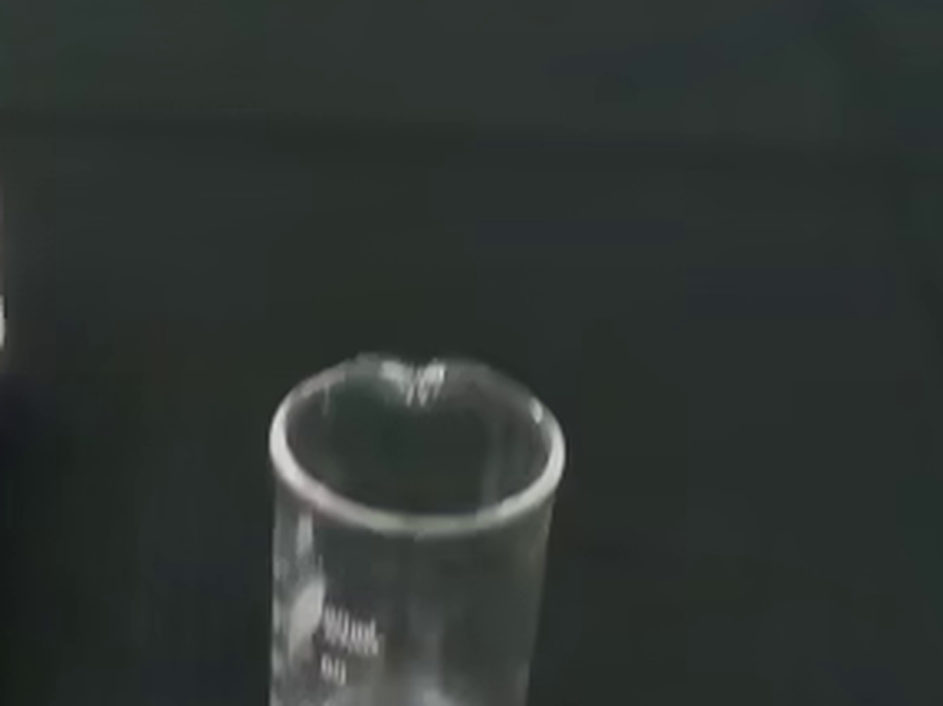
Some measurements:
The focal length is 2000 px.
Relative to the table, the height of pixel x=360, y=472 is 2 inches.
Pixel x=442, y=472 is 2 inches above the table.
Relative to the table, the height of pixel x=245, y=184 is 0 inches.
